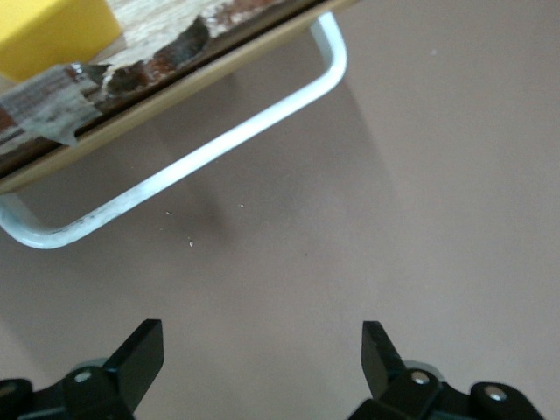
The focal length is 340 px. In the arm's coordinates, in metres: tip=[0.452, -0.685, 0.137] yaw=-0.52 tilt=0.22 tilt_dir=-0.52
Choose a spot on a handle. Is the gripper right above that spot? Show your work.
Handle: pixel (175, 167)
Where the gripper would land: (235, 269)
Offset right in the picture ≈ -0.037 m
Offset up in the picture ≈ 0.084 m
Picture right, in the arm's axes = (cos(yaw), sin(yaw)) = (cos(-0.52), sin(-0.52)) = (0.868, -0.497)
Picture up, in the arm's axes = (-sin(yaw), cos(yaw)) = (0.497, 0.868)
Move = offset right × picture right + offset up × picture up = -0.037 × (0.868, -0.497) + 0.084 × (0.497, 0.868) = (0.010, 0.091) m
Target = tip + move = (0.452, -0.685) + (0.010, 0.091) = (0.462, -0.594) m
Length of the move = √(0.010² + 0.091²) = 0.092 m
Lined up (within 0.02 m)? 0.092 ≥ 0.02, so no
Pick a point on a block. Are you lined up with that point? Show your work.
Block: pixel (53, 31)
Where the gripper would land: (235, 269)
Offset right in the picture ≈ -0.077 m
Offset up in the picture ≈ 0.134 m
Picture right, in the arm's axes = (cos(yaw), sin(yaw)) = (cos(-0.52), sin(-0.52)) = (0.868, -0.497)
Picture up, in the arm's axes = (-sin(yaw), cos(yaw)) = (0.497, 0.868)
Move = offset right × picture right + offset up × picture up = -0.077 × (0.868, -0.497) + 0.134 × (0.497, 0.868) = (0.000, 0.155) m
Target = tip + move = (0.452, -0.685) + (0.000, 0.155) = (0.452, -0.530) m
Length of the move = √(0.000² + 0.155²) = 0.155 m
Lined up (within 0.02 m)? 0.155 ≥ 0.02, so no
